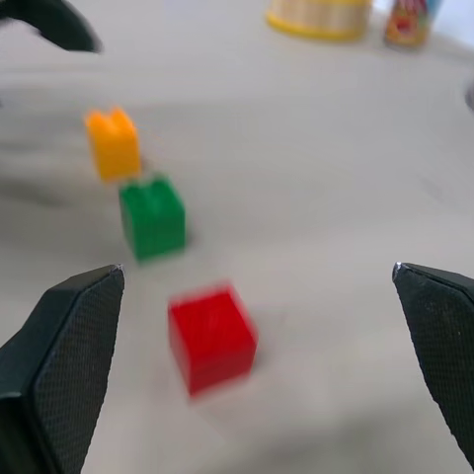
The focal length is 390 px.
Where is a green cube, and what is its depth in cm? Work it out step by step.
Location: (153, 211)
Opposite edges: (146, 183), (161, 253)
Apparent span = sqrt((161 - 146)**2 + (253 - 183)**2) = 72 px
True span ~ 4.4 cm
Distance from the camera = focal length * true span / apparent span = 390 * 4.4 / 72 = 23.8 cm
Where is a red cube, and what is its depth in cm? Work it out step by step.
Location: (212, 331)
Opposite edges: (196, 295), (228, 379)
Apparent span = sqrt((228 - 196)**2 + (379 - 295)**2) = 90 px
True span ~ 4.2 cm
Distance from the camera = focal length * true span / apparent span = 390 * 4.2 / 90 = 18.2 cm
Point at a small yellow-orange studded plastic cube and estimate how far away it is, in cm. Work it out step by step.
Location: (112, 132)
Opposite edges: (108, 115), (123, 178)
Apparent span = sqrt((123 - 108)**2 + (178 - 115)**2) = 65 px
True span ~ 4.7 cm
Distance from the camera = focal length * true span / apparent span = 390 * 4.7 / 65 = 28.2 cm
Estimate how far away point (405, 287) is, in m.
0.097
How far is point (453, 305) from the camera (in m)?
0.076
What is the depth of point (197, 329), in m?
0.169
